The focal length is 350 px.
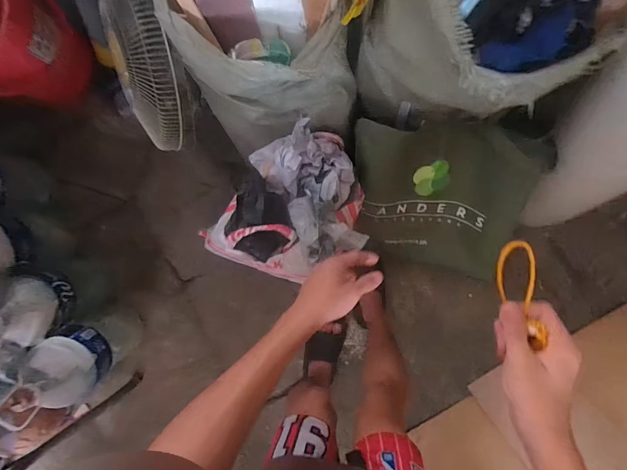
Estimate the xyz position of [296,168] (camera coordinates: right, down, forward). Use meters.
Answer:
(-0.034, -0.132, 0.694)

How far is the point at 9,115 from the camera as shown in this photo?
105.2 centimetres

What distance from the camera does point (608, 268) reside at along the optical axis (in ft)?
3.592

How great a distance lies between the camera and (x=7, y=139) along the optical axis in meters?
1.057

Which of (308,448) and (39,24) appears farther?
(39,24)

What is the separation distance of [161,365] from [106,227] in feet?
1.627

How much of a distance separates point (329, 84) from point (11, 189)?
0.943 meters

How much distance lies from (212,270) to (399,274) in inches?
24.20

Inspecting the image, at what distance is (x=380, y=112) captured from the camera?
0.733m

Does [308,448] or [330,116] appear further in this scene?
[330,116]

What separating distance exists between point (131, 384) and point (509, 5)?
1.376m

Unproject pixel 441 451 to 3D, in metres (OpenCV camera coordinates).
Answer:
(0.404, 0.682, 1.152)

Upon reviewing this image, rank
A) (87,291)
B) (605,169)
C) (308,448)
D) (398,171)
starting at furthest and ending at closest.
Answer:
(87,291), (398,171), (605,169), (308,448)

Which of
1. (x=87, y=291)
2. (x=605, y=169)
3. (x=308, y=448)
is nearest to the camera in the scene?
(x=308, y=448)

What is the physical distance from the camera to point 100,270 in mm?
1122

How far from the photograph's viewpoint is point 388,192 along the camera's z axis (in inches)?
33.22

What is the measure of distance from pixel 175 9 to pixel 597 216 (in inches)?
48.06

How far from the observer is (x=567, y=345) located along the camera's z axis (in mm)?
312

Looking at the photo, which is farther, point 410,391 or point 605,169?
point 410,391

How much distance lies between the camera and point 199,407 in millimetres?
338

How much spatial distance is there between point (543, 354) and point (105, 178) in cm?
127.9

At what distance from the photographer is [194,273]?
46.48 inches

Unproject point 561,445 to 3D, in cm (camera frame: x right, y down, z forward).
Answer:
(20.2, 17.0, 29.6)
